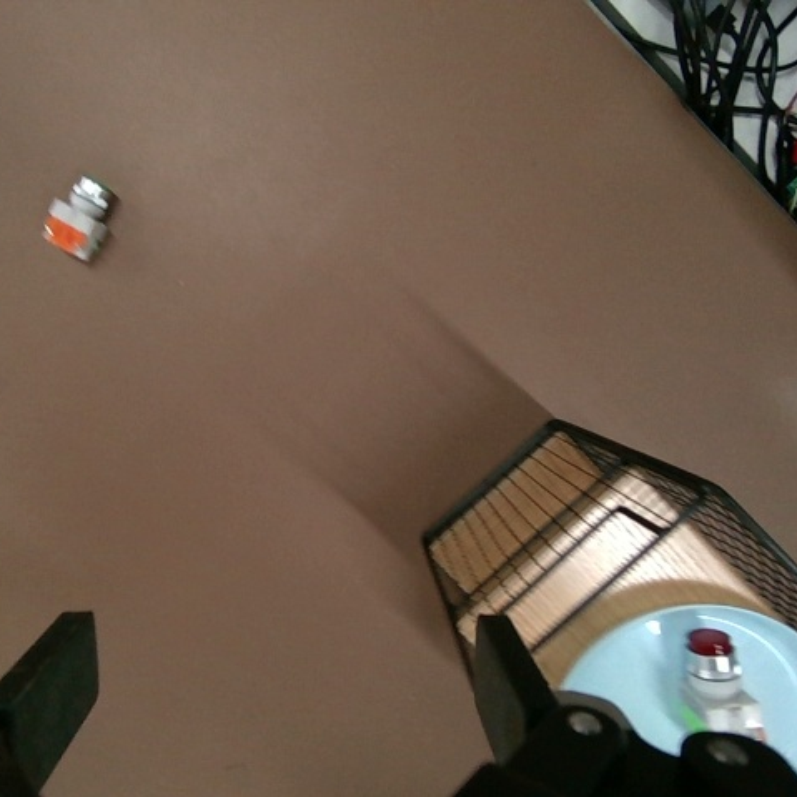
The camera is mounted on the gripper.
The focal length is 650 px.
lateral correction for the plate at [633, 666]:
Right: 20.5 centimetres
